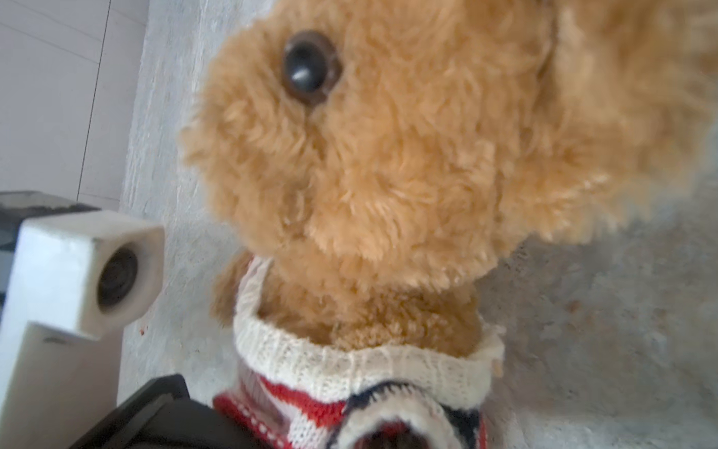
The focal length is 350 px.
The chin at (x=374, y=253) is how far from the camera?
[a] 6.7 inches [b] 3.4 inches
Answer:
b
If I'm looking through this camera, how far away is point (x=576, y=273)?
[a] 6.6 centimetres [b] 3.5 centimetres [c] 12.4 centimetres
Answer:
c
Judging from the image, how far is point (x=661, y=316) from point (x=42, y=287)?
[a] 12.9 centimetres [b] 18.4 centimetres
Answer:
b
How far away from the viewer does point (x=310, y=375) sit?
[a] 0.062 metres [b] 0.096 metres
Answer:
b
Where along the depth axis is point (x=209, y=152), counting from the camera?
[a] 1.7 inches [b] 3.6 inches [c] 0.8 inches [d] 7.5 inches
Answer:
b
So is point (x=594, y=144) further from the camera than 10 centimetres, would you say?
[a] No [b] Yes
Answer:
a
